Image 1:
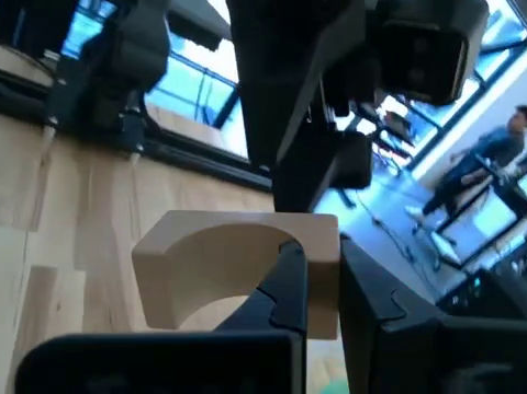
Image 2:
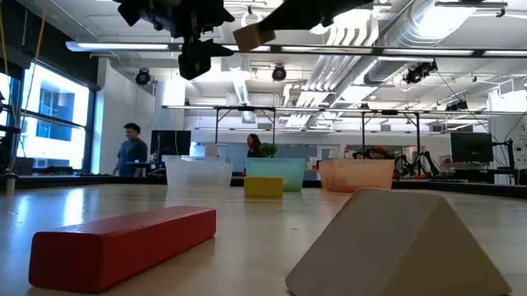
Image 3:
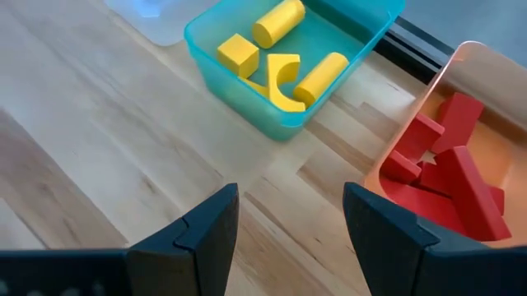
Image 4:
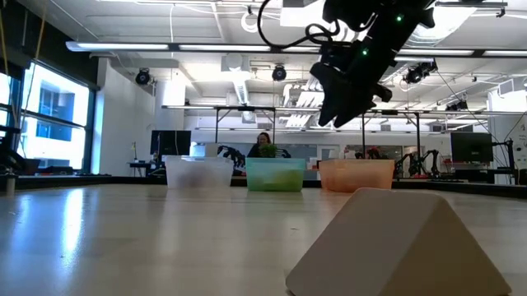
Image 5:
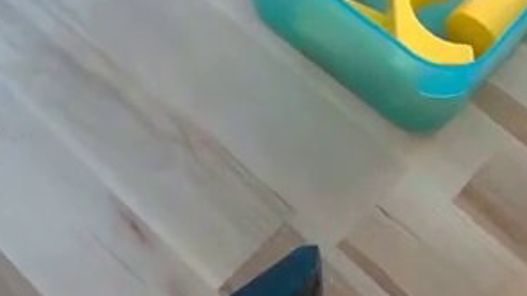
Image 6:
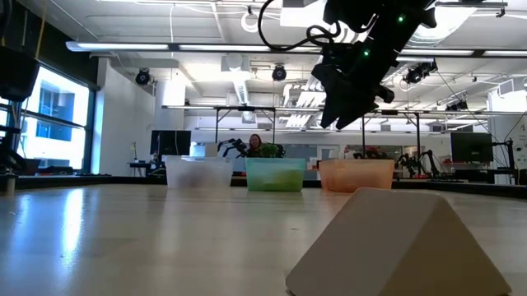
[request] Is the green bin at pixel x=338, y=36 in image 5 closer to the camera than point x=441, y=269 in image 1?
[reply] yes
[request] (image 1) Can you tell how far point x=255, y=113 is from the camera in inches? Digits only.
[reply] 5.3
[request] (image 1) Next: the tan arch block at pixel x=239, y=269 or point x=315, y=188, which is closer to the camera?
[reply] tan arch block at pixel x=239, y=269
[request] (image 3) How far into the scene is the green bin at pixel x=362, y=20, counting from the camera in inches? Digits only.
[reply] 11.8
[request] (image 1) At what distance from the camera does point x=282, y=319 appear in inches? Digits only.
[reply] 2.5
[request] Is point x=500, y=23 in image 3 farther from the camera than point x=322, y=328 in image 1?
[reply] yes
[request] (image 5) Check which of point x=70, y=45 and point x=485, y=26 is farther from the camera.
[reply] point x=70, y=45
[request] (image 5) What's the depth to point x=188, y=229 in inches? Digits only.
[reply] 9.5
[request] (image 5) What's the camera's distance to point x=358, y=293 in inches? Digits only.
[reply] 8.8
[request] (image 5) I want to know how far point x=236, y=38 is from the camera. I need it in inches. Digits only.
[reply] 11.0
